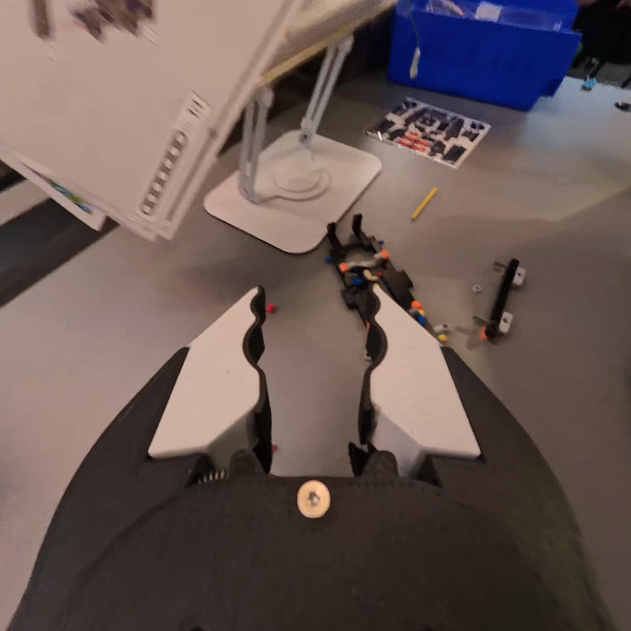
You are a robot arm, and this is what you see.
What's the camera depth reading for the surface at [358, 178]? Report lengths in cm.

The camera sees the surface at [358, 178] at a depth of 37.1 cm.

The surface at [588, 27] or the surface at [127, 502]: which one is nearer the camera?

For the surface at [588, 27] versus the surface at [127, 502], closer to the camera is the surface at [127, 502].

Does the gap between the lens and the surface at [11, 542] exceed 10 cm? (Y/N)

Y

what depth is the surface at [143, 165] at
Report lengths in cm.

The surface at [143, 165] lies at roughly 15.9 cm from the camera.

